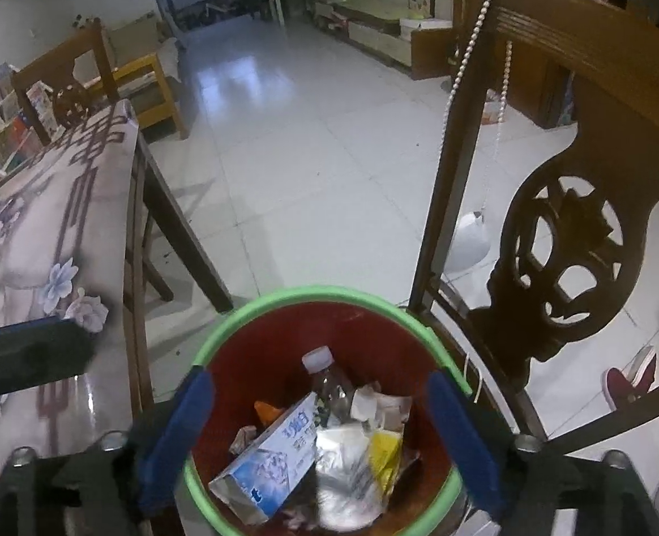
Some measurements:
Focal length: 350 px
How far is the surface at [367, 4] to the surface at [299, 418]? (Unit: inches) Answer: 126.2 inches.
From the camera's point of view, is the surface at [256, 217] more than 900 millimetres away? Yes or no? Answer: Yes.
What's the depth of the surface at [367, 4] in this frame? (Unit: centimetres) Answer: 237.0 centimetres.
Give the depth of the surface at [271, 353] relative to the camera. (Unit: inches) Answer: 14.0 inches.
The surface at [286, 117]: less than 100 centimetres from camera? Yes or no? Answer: No.
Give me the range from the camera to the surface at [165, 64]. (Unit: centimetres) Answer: 186.6 centimetres.
